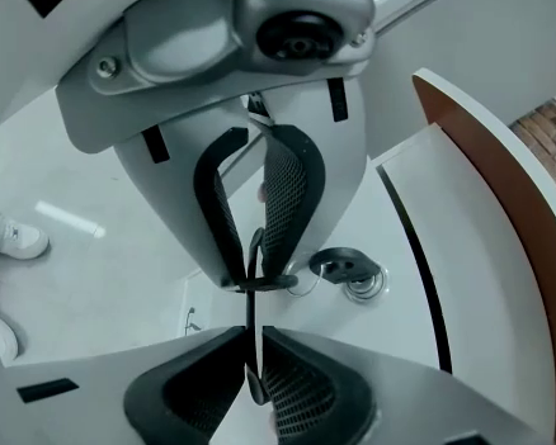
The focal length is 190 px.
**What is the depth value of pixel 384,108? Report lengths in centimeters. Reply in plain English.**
The camera depth at pixel 384,108 is 44.2 centimeters.

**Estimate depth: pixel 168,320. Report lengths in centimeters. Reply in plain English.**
Seen from the camera, pixel 168,320 lies at a depth of 51.7 centimeters.

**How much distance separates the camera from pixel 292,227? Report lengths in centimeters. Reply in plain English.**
Seen from the camera, pixel 292,227 lies at a depth of 11.3 centimeters.

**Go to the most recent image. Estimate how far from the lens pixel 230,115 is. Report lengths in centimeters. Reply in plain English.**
The image puts pixel 230,115 at a depth of 8.1 centimeters.

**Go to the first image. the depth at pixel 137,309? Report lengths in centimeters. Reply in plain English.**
Seen from the camera, pixel 137,309 lies at a depth of 46.8 centimeters.

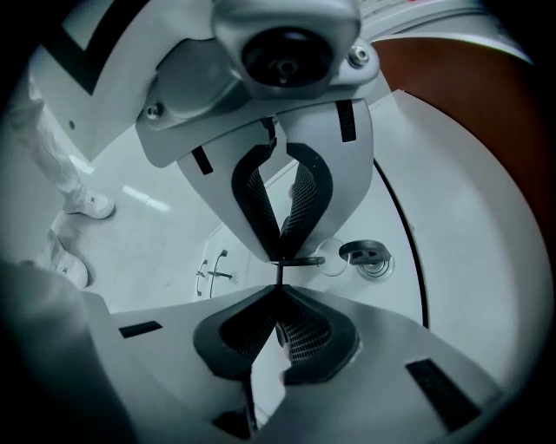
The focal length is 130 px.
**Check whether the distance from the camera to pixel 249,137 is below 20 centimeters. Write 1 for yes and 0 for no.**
1

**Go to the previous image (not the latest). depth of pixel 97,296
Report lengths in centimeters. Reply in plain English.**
The estimated depth of pixel 97,296 from the camera is 39.6 centimeters.

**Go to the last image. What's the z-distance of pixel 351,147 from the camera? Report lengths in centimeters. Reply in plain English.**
The distance between the lens and pixel 351,147 is 6.7 centimeters.

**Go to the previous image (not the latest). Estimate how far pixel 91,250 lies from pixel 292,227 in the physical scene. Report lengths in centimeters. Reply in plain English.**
Going straight from pixel 292,227 to pixel 91,250 covers 66.3 centimeters.

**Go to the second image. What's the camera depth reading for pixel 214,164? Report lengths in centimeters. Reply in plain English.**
Judging by eye, pixel 214,164 is 7.6 centimeters from the camera.

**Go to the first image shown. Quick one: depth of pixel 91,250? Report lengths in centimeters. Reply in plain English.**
Measured from the camera, pixel 91,250 is 42.7 centimeters away.

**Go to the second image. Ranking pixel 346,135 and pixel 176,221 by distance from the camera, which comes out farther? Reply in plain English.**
Of pixel 346,135 and pixel 176,221, the more distant from the viewpoint is pixel 176,221.

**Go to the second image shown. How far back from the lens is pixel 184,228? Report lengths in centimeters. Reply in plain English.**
Seen from the camera, pixel 184,228 lies at a depth of 53.3 centimeters.

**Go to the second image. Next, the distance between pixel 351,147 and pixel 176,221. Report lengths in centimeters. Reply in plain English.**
The distance of pixel 351,147 from pixel 176,221 is about 68.2 centimeters.

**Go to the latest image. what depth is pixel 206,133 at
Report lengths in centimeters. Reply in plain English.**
The camera is separated from pixel 206,133 by 6.1 centimeters.

